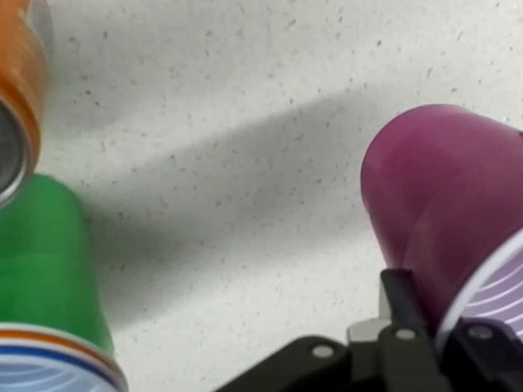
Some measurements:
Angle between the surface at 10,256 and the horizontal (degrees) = 77°
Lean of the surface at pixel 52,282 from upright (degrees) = 11°
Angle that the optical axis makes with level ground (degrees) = 51°
